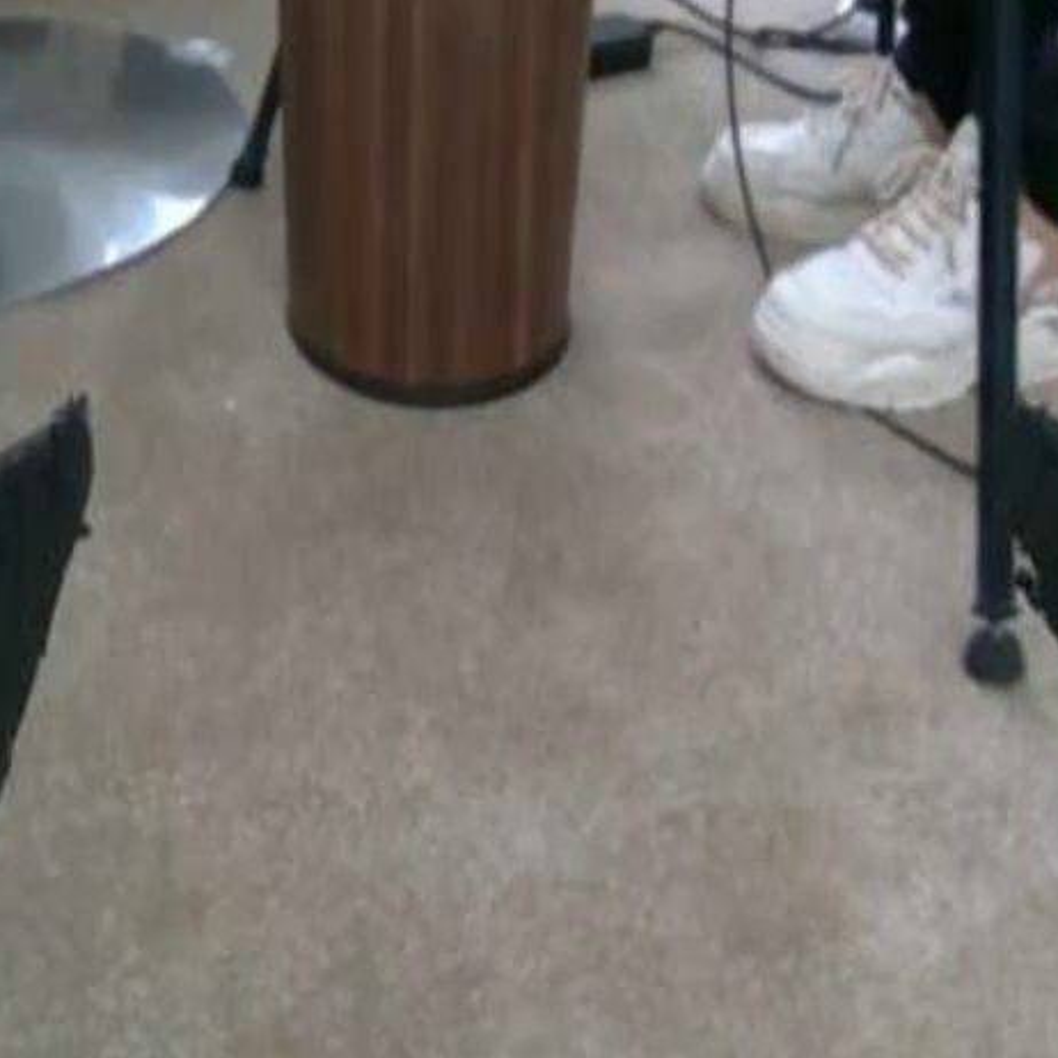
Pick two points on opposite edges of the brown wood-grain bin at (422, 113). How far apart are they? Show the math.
Actual size ≈ 21.1 cm
Edges: (279, 111), (582, 117)
Size in the image = sqrt((582 - 279)^2 + (117 - 111)^2) = 303 px
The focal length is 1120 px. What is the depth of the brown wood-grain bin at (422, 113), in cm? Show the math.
Depth = focal length * actual size / size in the image = 1120 * 21.1 / 303 = 78.0 cm
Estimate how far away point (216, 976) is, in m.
0.497
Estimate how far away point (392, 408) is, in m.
0.808
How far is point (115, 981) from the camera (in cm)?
49.3
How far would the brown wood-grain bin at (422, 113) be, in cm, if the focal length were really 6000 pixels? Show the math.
Depth = focal length * actual size / size in the image = 6000 * 21.1 / 303 = 417.8 cm
